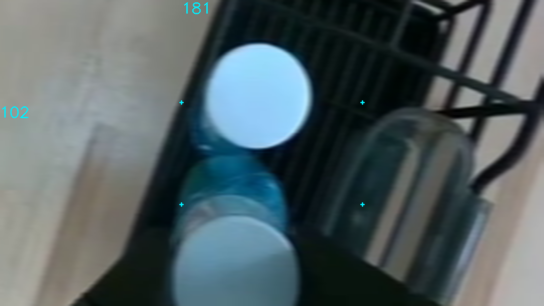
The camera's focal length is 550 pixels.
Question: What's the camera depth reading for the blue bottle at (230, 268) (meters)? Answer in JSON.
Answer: {"result_m": 0.095}

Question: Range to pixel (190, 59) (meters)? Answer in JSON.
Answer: {"result_m": 0.218}

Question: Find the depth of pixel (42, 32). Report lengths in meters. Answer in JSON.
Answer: {"result_m": 0.209}

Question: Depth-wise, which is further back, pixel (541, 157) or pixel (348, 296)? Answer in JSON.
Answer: {"result": "pixel (541, 157)"}

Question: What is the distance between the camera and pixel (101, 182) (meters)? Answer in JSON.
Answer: {"result_m": 0.215}

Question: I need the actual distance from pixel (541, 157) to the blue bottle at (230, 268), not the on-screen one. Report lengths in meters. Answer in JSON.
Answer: {"result_m": 0.186}

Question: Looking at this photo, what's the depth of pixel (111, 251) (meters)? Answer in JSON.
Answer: {"result_m": 0.216}

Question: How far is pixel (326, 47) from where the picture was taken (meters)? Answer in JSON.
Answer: {"result_m": 0.218}

